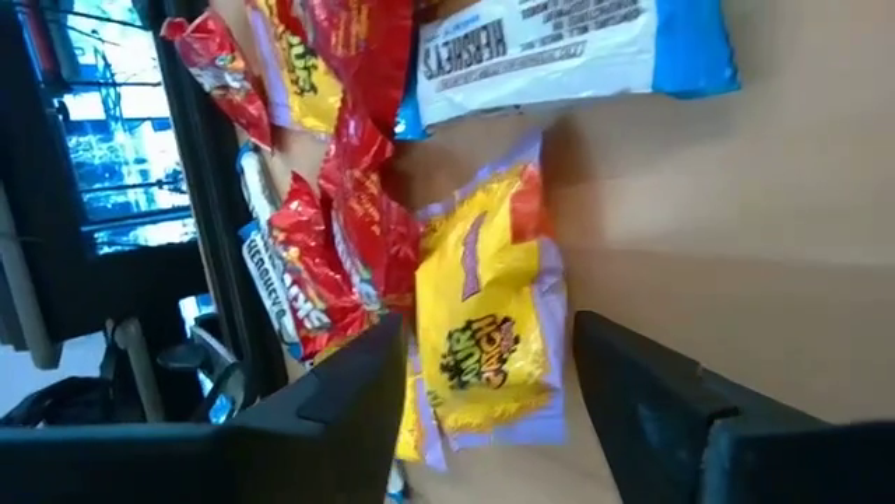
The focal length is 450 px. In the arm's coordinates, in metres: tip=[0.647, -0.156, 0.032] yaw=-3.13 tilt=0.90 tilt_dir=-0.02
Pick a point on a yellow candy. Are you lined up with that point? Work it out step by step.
Yellow candy: at (481, 329)
Going straight down, the gripper lands at: (514, 324)
Offset right in the picture ≈ -0.008 m
Offset up in the picture ≈ -0.004 m
Picture right, in the arm's axes = (cos(yaw), sin(yaw)) = (cos(-3.13), sin(-3.13)) = (-1.000, -0.012)
Picture up, in the arm's axes = (-sin(yaw), cos(yaw)) = (0.012, -1.000)
Move = offset right × picture right + offset up × picture up = -0.008 × (-1.000, -0.012) + (-0.004) × (0.012, -1.000) = (0.008, 0.004) m
Goal = tip + move = (0.647, -0.156) + (0.008, 0.004) = (0.655, -0.152) m
Length of the move = √(0.008² + 0.004²) = 0.009 m
Lined up (within 0.02 m)? 0.009 < 0.02, so yes
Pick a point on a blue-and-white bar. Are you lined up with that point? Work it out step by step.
Blue-and-white bar: at (561, 51)
Going straight down, the gripper lands at: (514, 324)
Offset right in the picture ≈ 0.000 m
Offset up in the picture ≈ 0.062 m
Picture right, in the arm's axes = (cos(yaw), sin(yaw)) = (cos(-3.13), sin(-3.13)) = (-1.000, -0.012)
Picture up, in the arm's axes = (-sin(yaw), cos(yaw)) = (0.012, -1.000)
Move = offset right × picture right + offset up × picture up = 0.000 × (-1.000, -0.012) + 0.062 × (0.012, -1.000) = (0.001, -0.062) m
Goal = tip + move = (0.647, -0.156) + (0.001, -0.062) = (0.648, -0.218) m
Length of the move = √(0.001² + (-0.062)²) = 0.062 m
Lined up (within 0.02 m)? 0.062 ≥ 0.02, so no
